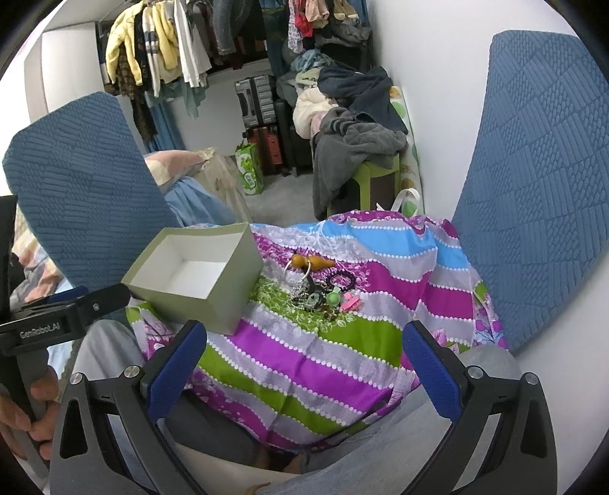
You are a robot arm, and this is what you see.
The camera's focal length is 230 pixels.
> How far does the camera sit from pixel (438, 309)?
336 mm
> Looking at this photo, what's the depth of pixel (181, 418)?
302 mm
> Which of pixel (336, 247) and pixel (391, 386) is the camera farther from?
pixel (336, 247)
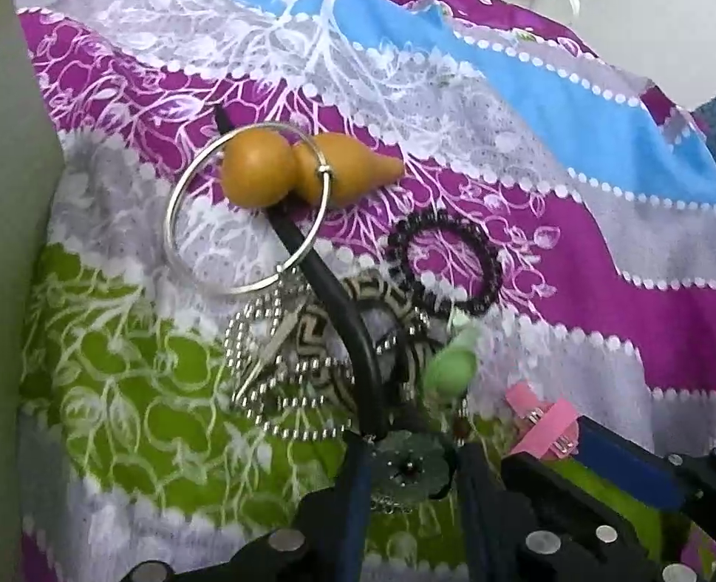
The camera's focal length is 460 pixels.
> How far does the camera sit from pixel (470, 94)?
200 mm
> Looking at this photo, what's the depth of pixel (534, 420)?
158 mm
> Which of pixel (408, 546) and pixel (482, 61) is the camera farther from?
pixel (482, 61)
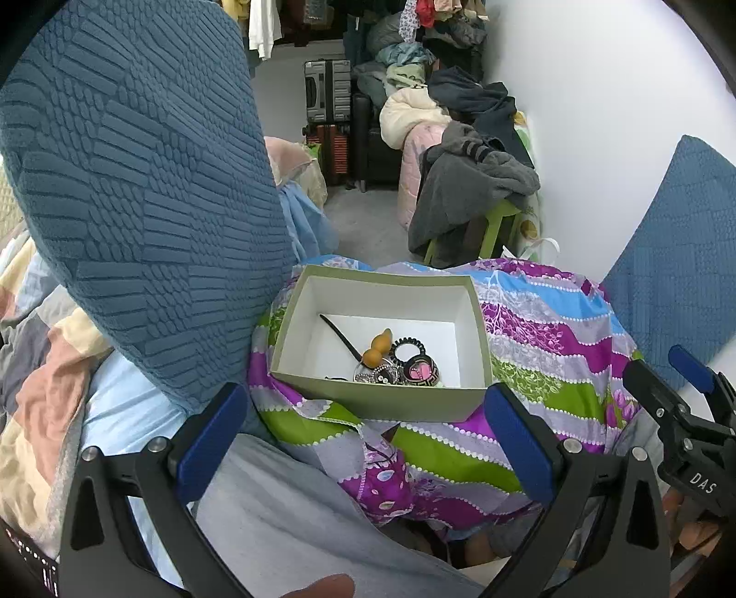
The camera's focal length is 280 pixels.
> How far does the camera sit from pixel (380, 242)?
1305 mm
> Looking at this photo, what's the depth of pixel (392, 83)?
1145 mm
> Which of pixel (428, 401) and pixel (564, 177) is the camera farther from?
pixel (564, 177)
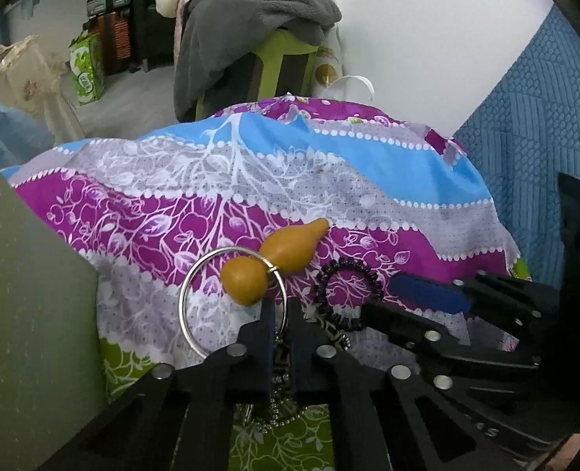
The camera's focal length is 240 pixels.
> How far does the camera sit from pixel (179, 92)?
580 mm
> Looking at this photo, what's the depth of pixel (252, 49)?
385 mm
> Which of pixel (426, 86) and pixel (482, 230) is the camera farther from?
pixel (426, 86)
